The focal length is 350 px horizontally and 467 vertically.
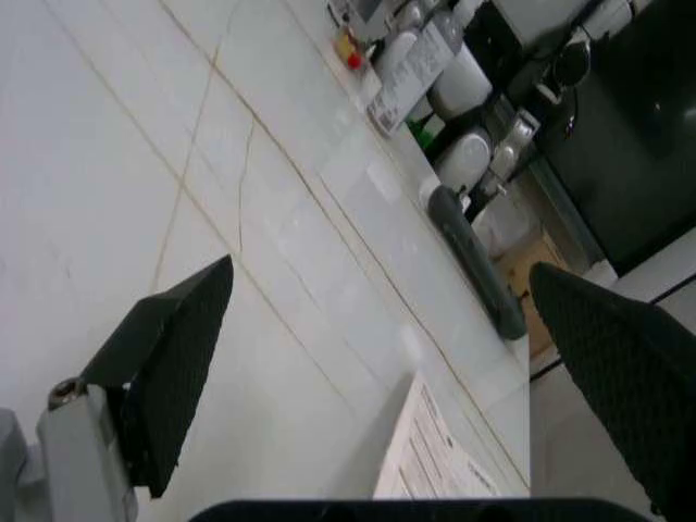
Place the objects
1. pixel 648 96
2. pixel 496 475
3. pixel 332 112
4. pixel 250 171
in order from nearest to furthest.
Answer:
pixel 250 171 → pixel 496 475 → pixel 332 112 → pixel 648 96

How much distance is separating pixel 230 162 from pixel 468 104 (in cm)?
69.0

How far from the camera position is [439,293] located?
1.437 feet

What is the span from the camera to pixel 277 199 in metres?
0.28

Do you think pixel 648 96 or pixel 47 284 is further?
pixel 648 96

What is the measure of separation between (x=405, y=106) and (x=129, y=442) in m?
0.54

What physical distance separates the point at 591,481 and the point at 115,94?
145.5 cm

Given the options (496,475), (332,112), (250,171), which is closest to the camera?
(250,171)

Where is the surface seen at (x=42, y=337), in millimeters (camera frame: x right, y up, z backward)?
(-114, -21, -131)

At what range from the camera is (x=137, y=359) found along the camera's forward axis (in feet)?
0.24

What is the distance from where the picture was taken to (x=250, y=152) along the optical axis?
0.28 meters

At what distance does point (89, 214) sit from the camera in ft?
0.54

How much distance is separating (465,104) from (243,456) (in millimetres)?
793

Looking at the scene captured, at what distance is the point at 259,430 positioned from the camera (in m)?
0.18

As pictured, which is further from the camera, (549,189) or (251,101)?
(549,189)

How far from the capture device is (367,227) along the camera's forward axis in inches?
14.80

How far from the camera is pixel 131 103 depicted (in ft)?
0.71

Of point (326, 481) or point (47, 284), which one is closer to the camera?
point (47, 284)

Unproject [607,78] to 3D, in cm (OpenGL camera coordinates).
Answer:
(127.2, 66.6, -169.7)

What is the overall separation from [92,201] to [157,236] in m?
0.03

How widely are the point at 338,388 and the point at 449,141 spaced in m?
0.75

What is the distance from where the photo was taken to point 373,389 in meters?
0.26

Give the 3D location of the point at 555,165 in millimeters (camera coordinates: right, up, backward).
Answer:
(1110, 381, -1852)
